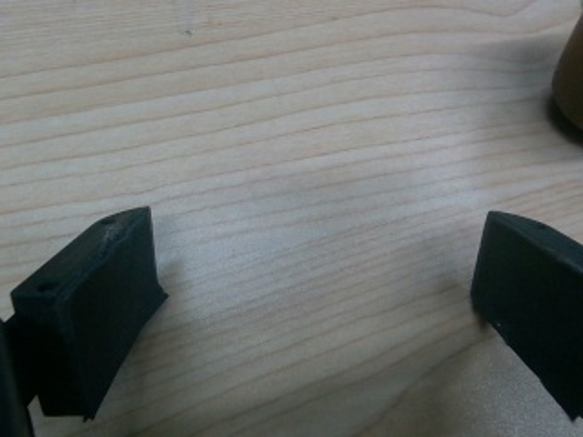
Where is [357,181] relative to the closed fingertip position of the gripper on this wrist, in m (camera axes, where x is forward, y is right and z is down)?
(0.003, 0.013, -0.017)

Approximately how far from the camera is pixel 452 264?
4.15 inches

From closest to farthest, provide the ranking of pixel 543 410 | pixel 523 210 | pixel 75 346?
pixel 75 346
pixel 543 410
pixel 523 210

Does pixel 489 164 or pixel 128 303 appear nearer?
pixel 128 303

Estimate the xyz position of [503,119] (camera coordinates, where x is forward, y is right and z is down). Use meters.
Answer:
(0.128, 0.068, -0.032)

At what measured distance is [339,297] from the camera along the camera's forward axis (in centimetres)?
10.0

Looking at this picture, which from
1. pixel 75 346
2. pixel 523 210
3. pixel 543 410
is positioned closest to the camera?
pixel 75 346

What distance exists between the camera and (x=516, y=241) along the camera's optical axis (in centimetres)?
8.2

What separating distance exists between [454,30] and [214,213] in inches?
4.43

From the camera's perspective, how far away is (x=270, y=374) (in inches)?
3.59

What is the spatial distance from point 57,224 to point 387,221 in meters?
0.09

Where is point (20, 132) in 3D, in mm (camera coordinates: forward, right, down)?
(119, -85, -27)

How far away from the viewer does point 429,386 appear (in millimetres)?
92

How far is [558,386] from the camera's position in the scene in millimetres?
75

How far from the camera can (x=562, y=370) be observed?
0.243 ft

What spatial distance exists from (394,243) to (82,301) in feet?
0.25

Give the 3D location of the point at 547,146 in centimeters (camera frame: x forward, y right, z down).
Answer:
(12.4, 7.9, -2.2)

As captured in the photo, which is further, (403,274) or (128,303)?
(403,274)

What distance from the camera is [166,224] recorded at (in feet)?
0.35

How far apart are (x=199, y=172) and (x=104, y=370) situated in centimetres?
6.3

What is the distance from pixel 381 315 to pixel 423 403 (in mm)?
21

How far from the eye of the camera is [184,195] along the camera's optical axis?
111 mm

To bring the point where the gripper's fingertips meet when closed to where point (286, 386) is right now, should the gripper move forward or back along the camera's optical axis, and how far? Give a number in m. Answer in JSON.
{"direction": "back", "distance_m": 0.022}

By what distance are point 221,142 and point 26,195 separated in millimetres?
58

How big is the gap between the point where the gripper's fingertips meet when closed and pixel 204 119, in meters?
0.05

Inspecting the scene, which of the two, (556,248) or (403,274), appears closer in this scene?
(556,248)

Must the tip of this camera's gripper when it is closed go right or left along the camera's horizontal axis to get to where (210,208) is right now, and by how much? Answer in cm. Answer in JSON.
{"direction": "left", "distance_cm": 2.9}
